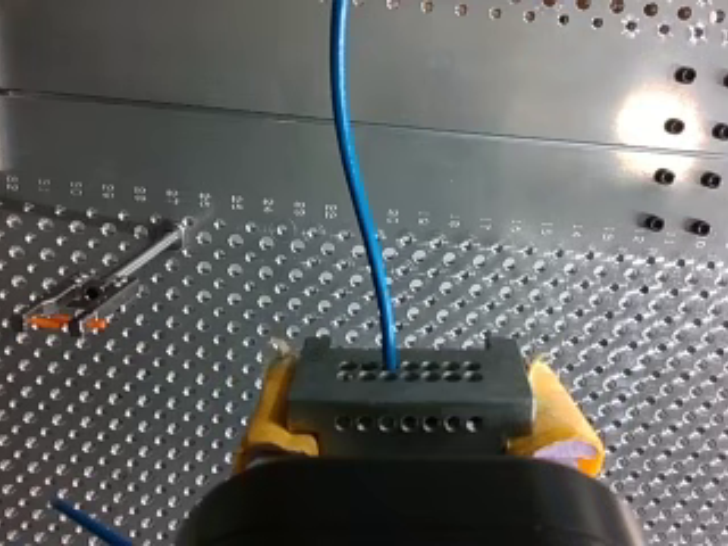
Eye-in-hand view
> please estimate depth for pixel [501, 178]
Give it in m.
0.429 m
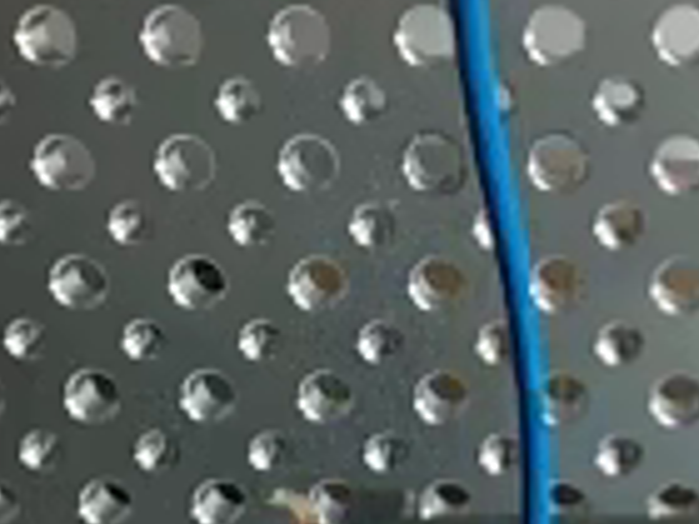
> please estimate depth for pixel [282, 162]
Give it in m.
0.248 m
